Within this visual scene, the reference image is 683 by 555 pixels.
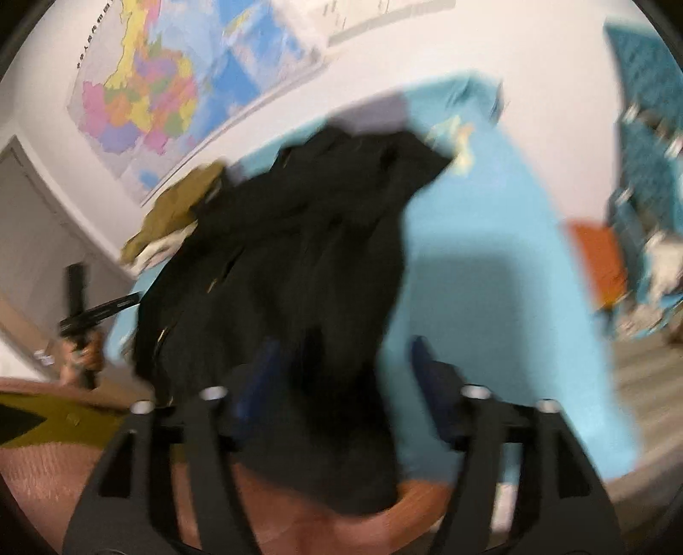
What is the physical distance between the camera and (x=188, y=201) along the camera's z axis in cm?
50.0

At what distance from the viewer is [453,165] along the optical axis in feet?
0.825

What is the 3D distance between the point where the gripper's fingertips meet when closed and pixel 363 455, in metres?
0.067

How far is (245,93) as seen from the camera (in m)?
0.450

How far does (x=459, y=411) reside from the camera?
0.221 ft

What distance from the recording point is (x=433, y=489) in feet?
0.329

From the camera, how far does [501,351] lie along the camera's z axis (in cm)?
13.2

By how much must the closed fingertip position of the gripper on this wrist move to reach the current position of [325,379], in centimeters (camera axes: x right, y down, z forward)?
(-1.2, 3.0, 3.2)

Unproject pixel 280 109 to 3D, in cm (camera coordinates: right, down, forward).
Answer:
(-13.3, -36.2, 47.6)

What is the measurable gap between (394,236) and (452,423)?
0.177 meters

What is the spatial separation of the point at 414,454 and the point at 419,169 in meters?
0.260

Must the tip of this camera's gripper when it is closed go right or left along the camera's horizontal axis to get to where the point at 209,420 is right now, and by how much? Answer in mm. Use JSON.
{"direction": "left", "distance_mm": 40}

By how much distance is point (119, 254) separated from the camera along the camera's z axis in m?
1.240

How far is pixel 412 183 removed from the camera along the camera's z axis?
0.827 ft

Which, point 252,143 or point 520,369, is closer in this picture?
point 520,369

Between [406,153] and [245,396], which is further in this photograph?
[406,153]

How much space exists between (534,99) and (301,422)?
59.9cm

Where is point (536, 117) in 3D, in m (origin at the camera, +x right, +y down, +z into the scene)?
(0.379, -0.311, 0.336)

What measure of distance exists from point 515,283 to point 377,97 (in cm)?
44.0

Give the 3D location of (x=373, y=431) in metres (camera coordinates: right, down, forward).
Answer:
(0.019, 0.092, 0.137)

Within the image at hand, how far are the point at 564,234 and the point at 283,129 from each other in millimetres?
563

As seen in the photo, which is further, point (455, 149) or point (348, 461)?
point (455, 149)

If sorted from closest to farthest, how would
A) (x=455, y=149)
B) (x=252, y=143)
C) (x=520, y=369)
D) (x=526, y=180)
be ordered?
1. (x=520, y=369)
2. (x=526, y=180)
3. (x=455, y=149)
4. (x=252, y=143)

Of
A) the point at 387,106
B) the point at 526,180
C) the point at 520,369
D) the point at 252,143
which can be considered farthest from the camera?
the point at 252,143

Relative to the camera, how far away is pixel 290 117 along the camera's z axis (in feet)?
1.609

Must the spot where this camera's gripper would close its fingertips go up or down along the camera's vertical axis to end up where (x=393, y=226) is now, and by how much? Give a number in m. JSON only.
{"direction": "up", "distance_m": 0.081}

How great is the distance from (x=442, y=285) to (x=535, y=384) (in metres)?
0.096
